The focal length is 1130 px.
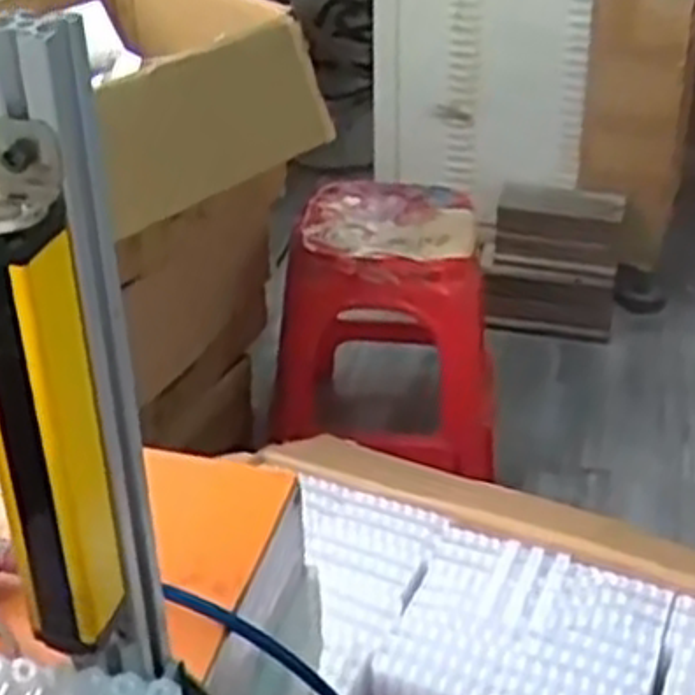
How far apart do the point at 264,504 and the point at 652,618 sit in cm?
55.5

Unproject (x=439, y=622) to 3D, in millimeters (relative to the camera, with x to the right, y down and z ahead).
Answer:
(86, 260, 1098)

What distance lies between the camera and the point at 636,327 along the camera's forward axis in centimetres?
225.6

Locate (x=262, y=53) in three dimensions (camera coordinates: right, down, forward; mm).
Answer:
(-102, -354, 1341)

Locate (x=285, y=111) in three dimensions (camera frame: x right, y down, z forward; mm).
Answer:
(-80, -302, 1431)

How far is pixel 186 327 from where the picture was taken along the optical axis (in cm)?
163.2

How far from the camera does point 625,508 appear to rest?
186.1 cm

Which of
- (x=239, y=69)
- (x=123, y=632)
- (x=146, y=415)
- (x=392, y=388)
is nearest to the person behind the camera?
(x=123, y=632)

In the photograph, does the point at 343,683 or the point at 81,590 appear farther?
the point at 343,683

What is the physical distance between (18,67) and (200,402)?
135.1 cm

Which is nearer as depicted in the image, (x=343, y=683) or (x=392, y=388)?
(x=343, y=683)

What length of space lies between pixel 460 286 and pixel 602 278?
2.201 feet

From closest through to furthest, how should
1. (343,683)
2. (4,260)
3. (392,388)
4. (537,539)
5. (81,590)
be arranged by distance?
(4,260) < (81,590) < (343,683) < (537,539) < (392,388)

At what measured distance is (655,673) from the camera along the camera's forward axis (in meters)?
1.053

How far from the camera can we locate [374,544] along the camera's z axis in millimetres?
1193

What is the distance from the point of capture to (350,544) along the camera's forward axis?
118.8 cm

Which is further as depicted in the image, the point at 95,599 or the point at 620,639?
the point at 620,639

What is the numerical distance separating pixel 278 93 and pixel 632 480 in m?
0.888

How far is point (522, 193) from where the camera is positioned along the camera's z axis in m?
2.194

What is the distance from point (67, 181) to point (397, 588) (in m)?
0.836

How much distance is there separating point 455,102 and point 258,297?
635 mm

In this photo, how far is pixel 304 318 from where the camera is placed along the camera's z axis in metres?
1.748

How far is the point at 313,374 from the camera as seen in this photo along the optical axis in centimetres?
181.8
